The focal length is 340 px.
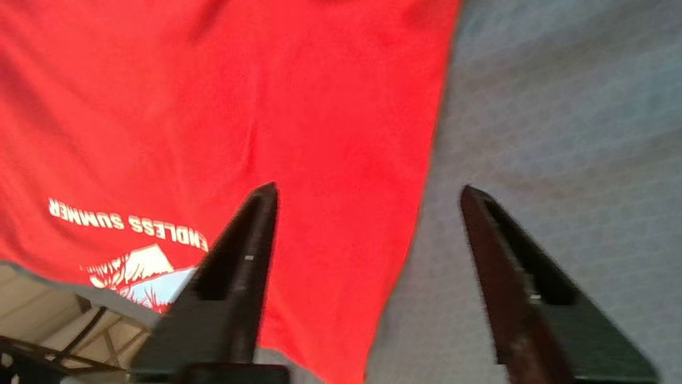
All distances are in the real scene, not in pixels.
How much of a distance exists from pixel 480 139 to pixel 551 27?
5.2 centimetres

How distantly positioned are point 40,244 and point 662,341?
39.2 centimetres

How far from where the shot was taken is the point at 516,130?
154 millimetres

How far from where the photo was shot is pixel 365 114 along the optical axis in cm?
16.8

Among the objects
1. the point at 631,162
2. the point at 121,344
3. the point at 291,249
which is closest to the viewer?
the point at 631,162

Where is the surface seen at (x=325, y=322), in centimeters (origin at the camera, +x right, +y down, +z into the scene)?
(-1.0, 7.8, 20.8)

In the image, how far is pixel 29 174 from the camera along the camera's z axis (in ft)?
0.78

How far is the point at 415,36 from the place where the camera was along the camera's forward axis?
0.492 feet

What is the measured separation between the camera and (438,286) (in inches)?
7.31

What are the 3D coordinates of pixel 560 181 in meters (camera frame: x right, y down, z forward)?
(0.099, -0.006, 0.154)

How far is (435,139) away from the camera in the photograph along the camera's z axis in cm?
16.6

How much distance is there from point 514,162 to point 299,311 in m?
0.15

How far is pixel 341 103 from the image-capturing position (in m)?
0.17

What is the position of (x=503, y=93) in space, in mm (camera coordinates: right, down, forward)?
(71, -44, 150)

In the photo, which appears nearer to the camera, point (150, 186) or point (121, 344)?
point (150, 186)

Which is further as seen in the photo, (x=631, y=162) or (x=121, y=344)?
(x=121, y=344)

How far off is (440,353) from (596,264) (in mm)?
93

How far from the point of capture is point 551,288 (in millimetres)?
75

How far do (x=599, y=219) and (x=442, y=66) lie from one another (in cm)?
9.8

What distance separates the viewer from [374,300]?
0.20 meters

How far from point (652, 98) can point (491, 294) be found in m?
0.11

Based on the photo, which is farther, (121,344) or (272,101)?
(121,344)

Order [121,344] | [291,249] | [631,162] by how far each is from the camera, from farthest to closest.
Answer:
[121,344]
[291,249]
[631,162]
